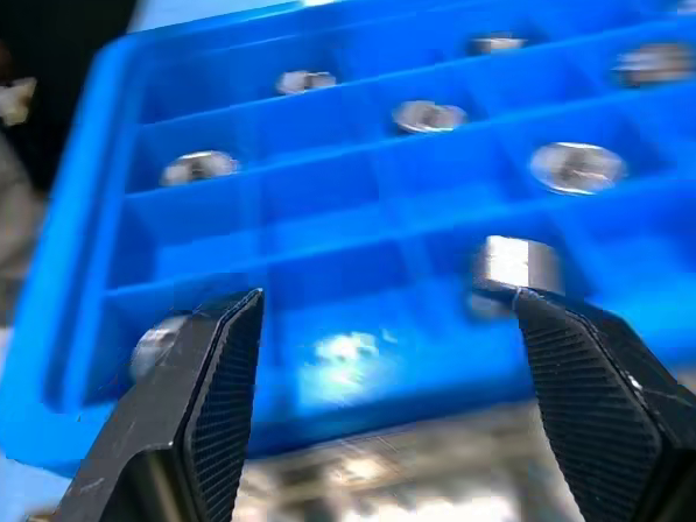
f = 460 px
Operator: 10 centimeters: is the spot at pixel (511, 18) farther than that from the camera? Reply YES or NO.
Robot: YES
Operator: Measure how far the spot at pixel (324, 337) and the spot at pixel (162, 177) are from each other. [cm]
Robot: 10.7 centimeters
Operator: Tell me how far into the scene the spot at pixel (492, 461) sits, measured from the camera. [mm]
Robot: 131 millimeters
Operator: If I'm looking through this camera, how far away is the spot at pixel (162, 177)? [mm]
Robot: 200 millimeters
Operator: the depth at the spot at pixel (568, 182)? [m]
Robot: 0.170 meters
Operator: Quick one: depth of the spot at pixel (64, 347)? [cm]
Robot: 11.8 centimeters
